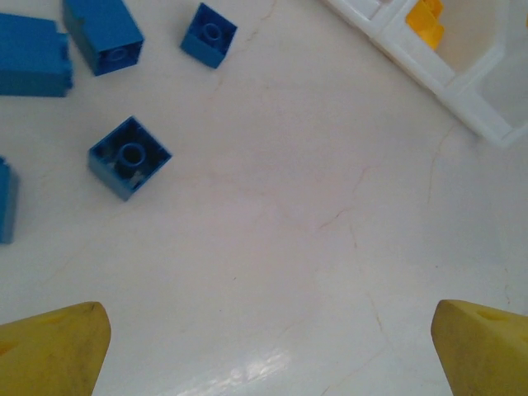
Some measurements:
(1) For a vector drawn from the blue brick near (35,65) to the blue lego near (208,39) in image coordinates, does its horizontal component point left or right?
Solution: right
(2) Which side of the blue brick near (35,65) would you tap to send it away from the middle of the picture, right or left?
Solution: right
